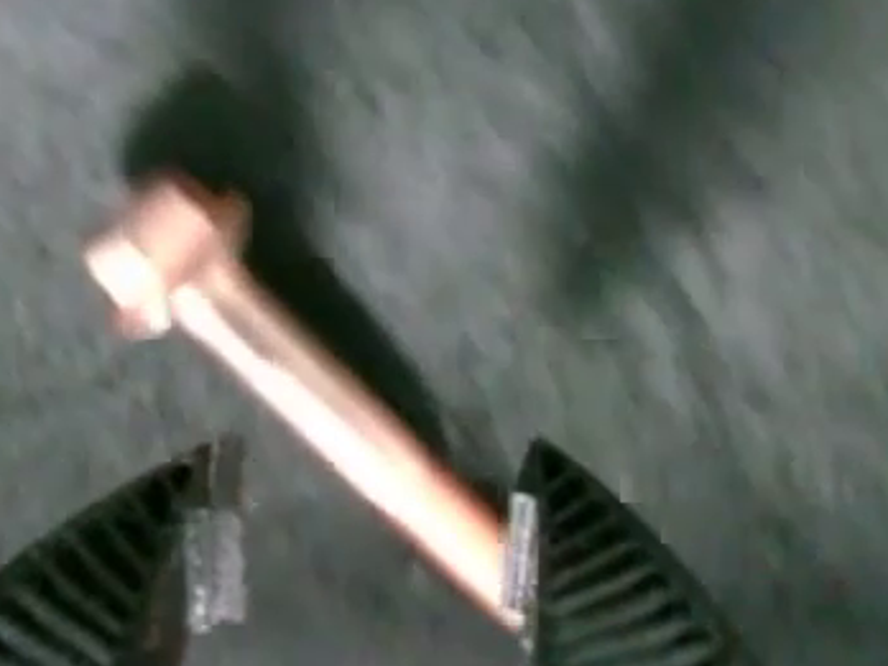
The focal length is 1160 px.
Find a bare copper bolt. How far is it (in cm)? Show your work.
Position in the image: (284, 401)
Edges: (118, 214), (488, 503)
Apparent span = sqrt((488 - 118)^2 + (503 - 214)^2) = 469 px
Real span ≈ 5.8 cm
Depth = focal length * real span / apparent span = 1160 * 5.8 / 469 = 14.3 cm
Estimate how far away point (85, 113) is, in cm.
13.0
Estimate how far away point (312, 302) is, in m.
0.136
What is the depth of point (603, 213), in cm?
12.6
